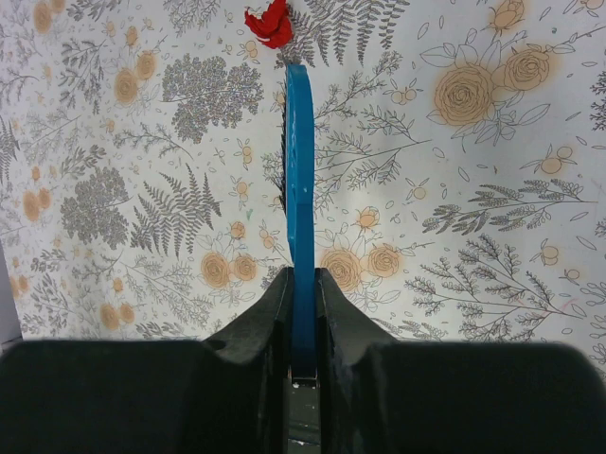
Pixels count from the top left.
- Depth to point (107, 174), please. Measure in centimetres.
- Approximately 46.5 centimetres
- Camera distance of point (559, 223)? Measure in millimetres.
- Approximately 252 millimetres
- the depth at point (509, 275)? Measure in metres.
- Approximately 0.271 metres
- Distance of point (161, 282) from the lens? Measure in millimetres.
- Approximately 447 millimetres
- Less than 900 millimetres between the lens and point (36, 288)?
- Yes
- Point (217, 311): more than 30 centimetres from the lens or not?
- Yes
